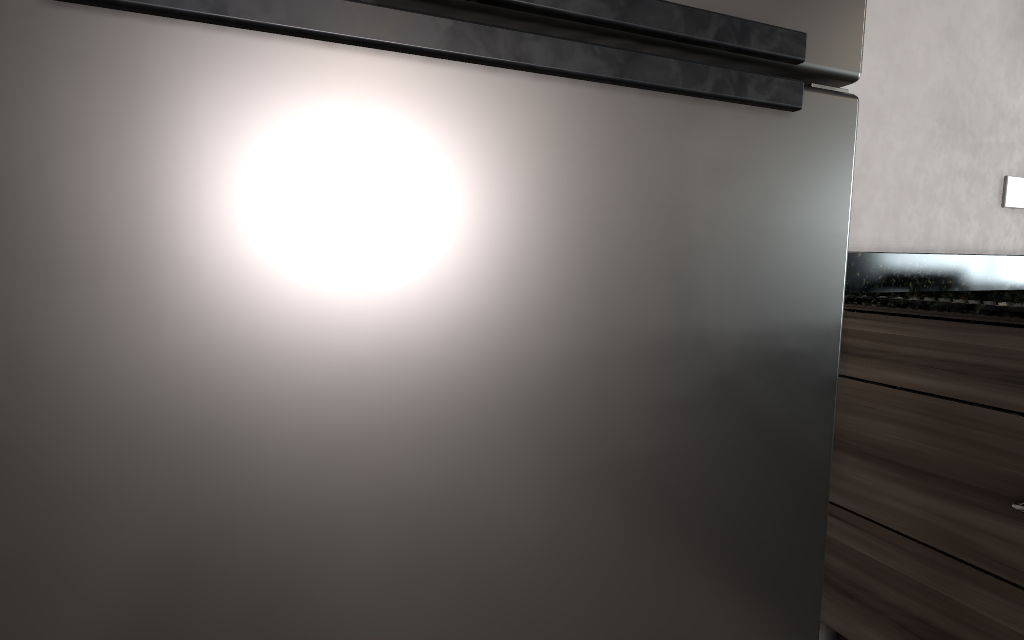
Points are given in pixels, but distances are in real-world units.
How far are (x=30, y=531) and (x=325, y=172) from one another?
1.174ft

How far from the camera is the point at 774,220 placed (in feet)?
2.211

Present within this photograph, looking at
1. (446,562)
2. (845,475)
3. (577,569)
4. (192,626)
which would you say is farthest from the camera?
(845,475)

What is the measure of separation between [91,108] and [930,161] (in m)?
1.651

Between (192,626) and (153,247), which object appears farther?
(192,626)

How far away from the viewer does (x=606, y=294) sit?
1.949 feet

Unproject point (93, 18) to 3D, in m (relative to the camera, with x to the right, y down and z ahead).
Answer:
(-0.305, -0.220, 0.404)

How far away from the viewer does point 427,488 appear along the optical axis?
1.771ft

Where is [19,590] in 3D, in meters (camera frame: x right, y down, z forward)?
(-0.376, 0.206, 0.423)

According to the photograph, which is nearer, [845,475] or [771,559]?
[771,559]

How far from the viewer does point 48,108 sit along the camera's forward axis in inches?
15.72

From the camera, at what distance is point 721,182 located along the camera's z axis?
25.09 inches

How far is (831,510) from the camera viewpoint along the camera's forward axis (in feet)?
4.278

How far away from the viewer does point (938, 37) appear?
1319mm

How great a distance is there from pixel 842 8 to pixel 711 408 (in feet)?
1.694

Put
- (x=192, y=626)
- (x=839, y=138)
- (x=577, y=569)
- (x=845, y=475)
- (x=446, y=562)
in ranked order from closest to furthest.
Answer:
(x=192, y=626) → (x=446, y=562) → (x=577, y=569) → (x=839, y=138) → (x=845, y=475)

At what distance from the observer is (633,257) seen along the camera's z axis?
0.602 m

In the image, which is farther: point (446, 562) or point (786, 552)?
point (786, 552)

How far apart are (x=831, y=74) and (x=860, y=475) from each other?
0.931m

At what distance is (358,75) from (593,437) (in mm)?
425

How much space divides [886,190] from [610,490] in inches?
45.05

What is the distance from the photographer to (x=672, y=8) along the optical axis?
572 mm

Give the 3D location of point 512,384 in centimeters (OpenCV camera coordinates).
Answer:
(0.1, 6.6, 56.3)
